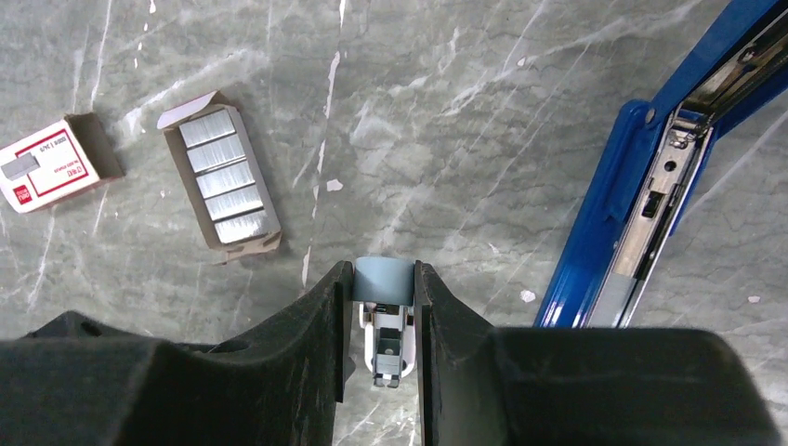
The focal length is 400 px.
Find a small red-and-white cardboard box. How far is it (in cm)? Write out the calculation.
Position in the image: (50, 163)
Edges: (40, 130), (69, 197)
Span in pixels = √((69 − 40)² + (197 − 130)²) = 73 px
Real span ≈ 3.8 cm
Depth = focal length × real span / span in pixels = 400 × 3.8 / 73 = 20.8 cm
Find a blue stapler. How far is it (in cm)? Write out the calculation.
Position in the image: (641, 186)
Edges: (612, 129), (696, 186)
Span in pixels = √((696 − 612)² + (186 − 129)²) = 102 px
Real span ≈ 4.0 cm
Depth = focal length × real span / span in pixels = 400 × 4.0 / 102 = 15.7 cm
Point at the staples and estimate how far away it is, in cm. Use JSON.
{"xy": [226, 190], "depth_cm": 21.5}
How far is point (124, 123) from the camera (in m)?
0.224
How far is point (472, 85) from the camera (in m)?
0.181
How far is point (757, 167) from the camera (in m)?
0.166
